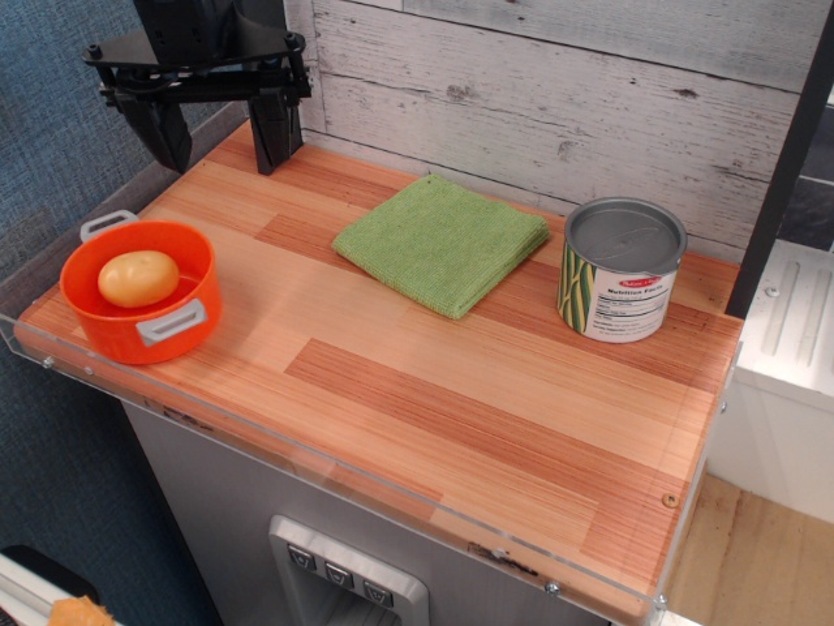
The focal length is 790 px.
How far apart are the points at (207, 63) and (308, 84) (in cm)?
4.7
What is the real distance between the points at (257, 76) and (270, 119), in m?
0.021
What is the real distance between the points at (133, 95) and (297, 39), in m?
0.084
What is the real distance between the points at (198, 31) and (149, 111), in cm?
5.3
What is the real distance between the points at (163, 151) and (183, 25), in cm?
7.8
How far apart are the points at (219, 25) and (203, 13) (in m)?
0.021
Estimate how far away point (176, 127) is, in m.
0.412
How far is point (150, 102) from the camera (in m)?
0.381
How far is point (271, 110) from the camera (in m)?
0.379
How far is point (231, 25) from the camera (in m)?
0.375
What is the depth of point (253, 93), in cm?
38.3
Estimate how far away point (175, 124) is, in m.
0.411
